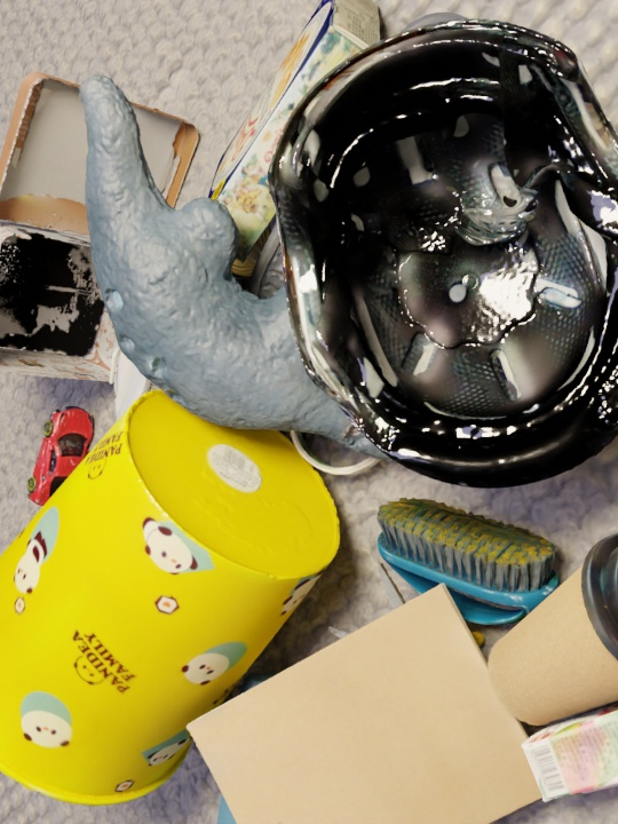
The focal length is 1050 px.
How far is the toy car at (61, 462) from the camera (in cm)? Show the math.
Endpoints: (71, 406), (42, 505)
Physical size ≈ 10.4 cm
Size in the image = √((71 − 42)² + (505 − 406)²) = 103 px
Distance = focal length × physical size ÷ size in the image = 1050 × 10.4 ÷ 103 = 106.0 cm
